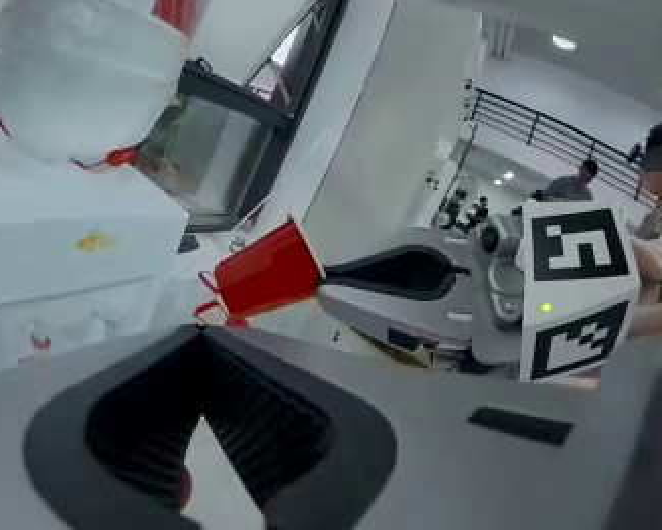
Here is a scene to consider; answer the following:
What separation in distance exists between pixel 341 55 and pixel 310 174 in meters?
0.650

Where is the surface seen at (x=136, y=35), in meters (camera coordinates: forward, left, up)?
(0.191, 0.171, 0.215)

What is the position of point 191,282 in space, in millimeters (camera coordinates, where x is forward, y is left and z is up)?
(943, 442, -73)

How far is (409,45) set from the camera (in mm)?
1273

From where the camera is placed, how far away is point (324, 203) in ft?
5.029

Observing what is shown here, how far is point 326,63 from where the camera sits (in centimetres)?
140.3

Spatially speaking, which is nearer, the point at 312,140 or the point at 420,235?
the point at 420,235

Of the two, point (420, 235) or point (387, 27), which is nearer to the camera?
point (420, 235)

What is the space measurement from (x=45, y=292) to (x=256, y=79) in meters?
1.574

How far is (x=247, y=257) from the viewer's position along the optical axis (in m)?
0.230

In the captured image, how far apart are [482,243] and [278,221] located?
1474mm

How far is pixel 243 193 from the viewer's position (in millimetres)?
1639

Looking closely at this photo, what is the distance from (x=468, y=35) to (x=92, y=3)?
1.574 m

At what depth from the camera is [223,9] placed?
88.6 cm

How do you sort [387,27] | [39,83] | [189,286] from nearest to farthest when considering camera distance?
[39,83]
[189,286]
[387,27]

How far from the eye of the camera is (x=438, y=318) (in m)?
0.204

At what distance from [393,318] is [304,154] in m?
1.457

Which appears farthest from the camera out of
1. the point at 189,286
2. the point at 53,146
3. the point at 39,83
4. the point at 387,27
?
the point at 387,27

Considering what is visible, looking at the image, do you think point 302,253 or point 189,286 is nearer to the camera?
point 302,253

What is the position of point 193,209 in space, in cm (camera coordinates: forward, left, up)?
(144.1, 69.1, 26.7)

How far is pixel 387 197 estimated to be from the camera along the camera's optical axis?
4.708ft

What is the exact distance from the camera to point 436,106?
1.299 meters

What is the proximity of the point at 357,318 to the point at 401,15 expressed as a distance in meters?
1.647
